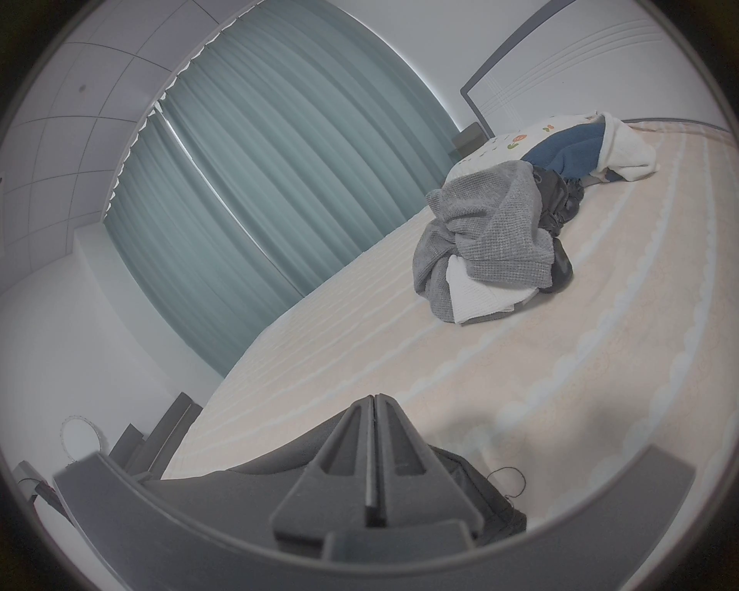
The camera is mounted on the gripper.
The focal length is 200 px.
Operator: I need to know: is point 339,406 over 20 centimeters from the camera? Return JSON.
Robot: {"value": true}
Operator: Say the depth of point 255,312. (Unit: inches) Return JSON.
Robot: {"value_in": 69.7}
